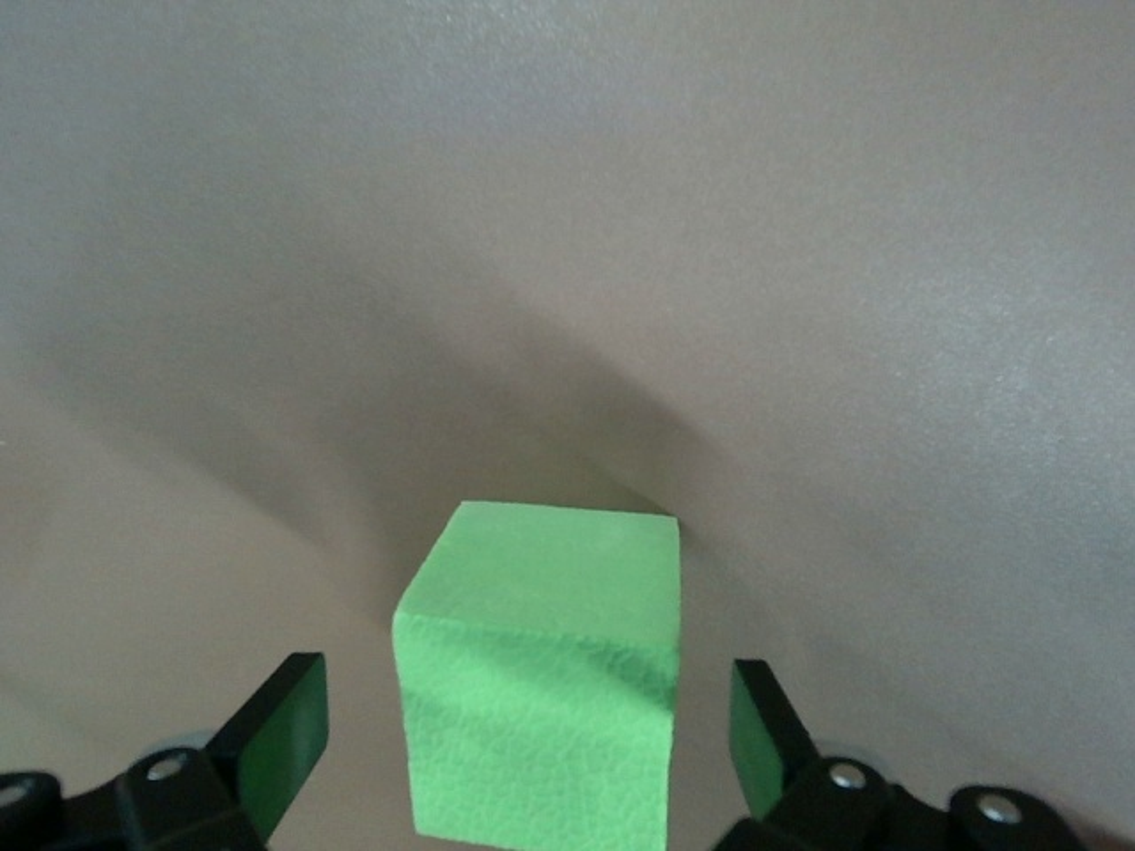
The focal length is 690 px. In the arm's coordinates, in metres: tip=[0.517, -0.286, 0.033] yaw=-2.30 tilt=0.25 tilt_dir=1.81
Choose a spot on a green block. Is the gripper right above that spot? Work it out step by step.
Green block: pixel (541, 665)
Spot straight below the gripper: (529, 692)
Offset right in the picture: about 0.008 m
Offset up in the picture: about 0.025 m
Picture right, in the arm's axes = (cos(yaw), sin(yaw)) = (cos(-2.30), sin(-2.30)) = (-0.666, -0.746)
Picture up, in the arm's axes = (-sin(yaw), cos(yaw)) = (0.746, -0.666)
Move = offset right * picture right + offset up * picture up = 0.008 * (-0.666, -0.746) + 0.025 * (0.746, -0.666) = (0.013, -0.023) m
Goal = tip + move = (0.517, -0.286) + (0.013, -0.023) = (0.530, -0.309) m
Length of the move = sqrt(0.013^2 + (-0.023)^2) = 0.026 m
Lined up (within 0.02 m)? 0.026 >= 0.02, so no
